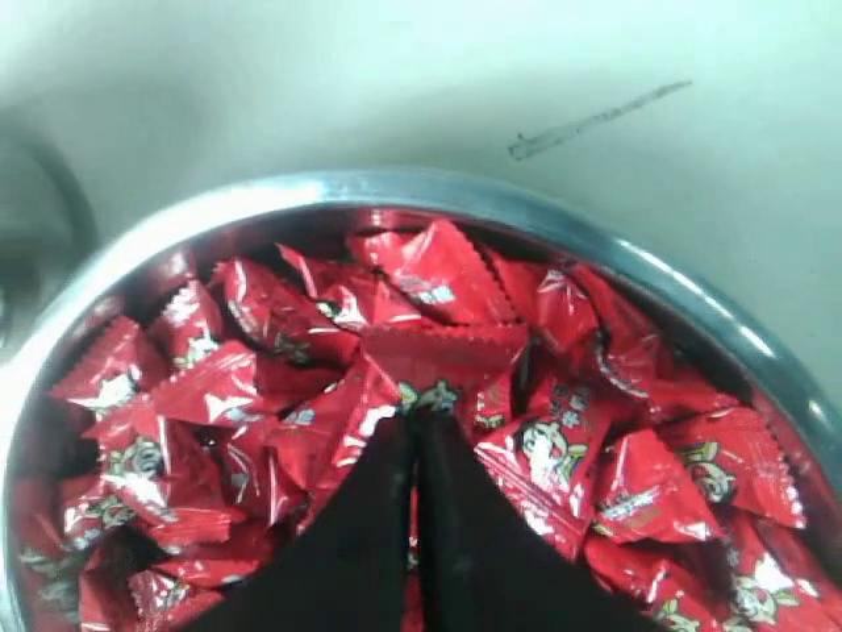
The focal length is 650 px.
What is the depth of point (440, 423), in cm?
11.0
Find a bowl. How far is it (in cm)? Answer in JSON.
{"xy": [308, 210], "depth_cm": 13.5}
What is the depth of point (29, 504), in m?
0.184
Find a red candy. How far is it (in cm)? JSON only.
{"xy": [729, 450], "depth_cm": 14.3}
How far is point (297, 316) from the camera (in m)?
0.166
